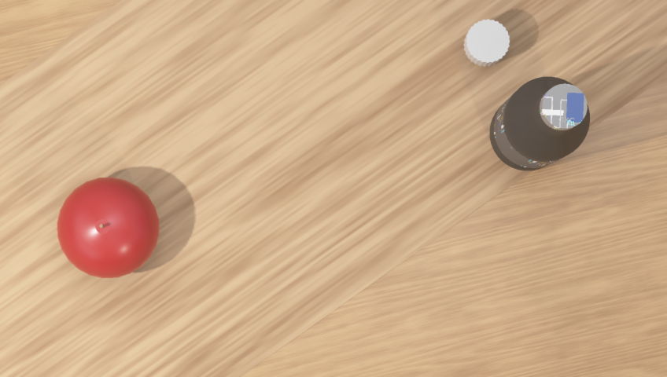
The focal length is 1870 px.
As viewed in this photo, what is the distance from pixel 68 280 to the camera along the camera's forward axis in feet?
4.82

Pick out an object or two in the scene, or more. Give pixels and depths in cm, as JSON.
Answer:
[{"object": "cap", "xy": [486, 42], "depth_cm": 145.4}]

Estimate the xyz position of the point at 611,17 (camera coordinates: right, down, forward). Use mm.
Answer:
(220, -135, 1482)

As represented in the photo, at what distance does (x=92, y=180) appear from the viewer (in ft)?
4.69

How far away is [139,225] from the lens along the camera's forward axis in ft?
4.62

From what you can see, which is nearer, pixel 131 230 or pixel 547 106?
pixel 547 106

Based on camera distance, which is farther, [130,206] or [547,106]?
[130,206]

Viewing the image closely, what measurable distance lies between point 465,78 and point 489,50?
0.04 metres

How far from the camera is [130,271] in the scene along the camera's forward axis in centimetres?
142.7

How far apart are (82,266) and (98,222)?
4.0 cm

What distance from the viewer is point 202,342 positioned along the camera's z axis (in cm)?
146.8

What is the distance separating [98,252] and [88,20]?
0.650 feet

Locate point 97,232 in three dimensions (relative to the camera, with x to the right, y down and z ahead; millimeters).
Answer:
(-176, 33, 1400)

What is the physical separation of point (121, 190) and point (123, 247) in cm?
4.4

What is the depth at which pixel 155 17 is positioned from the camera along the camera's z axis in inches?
58.27

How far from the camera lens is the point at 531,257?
4.834ft

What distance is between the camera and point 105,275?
55.95 inches
